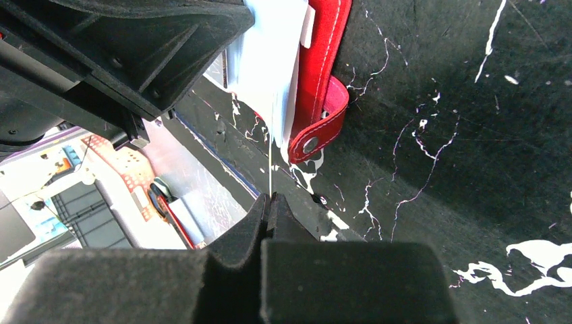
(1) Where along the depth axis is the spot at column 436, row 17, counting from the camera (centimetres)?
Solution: 10.5 centimetres
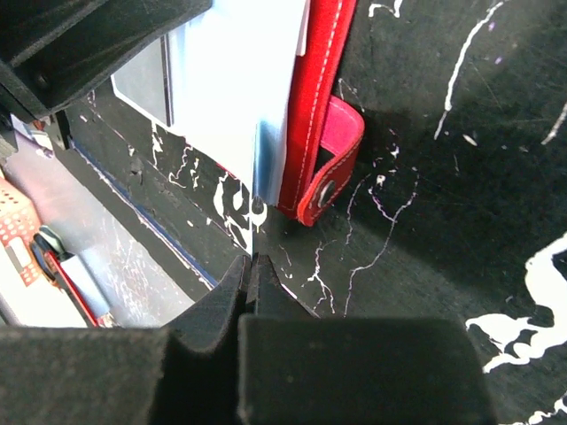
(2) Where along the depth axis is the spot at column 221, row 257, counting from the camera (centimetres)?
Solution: 27.2 centimetres
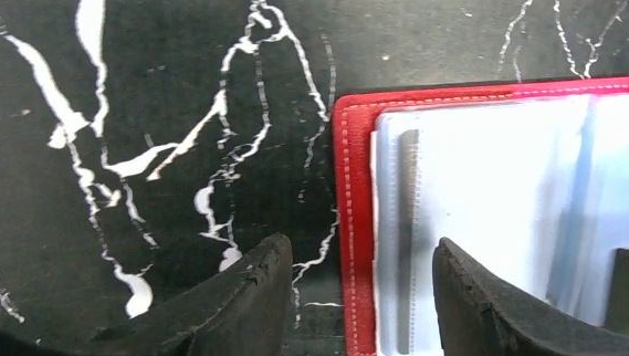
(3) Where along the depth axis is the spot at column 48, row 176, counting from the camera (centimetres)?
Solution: 15.3 centimetres
